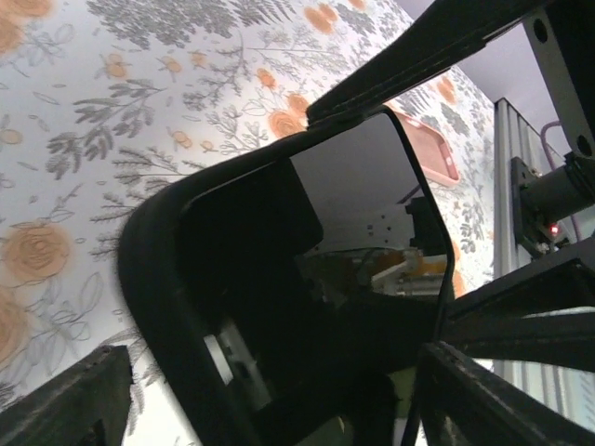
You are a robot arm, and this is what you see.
From the lens, the black phone case near (x=149, y=269) is about 2 inches away.
Out of point (x=491, y=162) and point (x=577, y=385), closest to the camera is point (x=577, y=385).
Looking at point (x=465, y=327) and point (x=3, y=202), what sits nearer the lens is point (x=465, y=327).
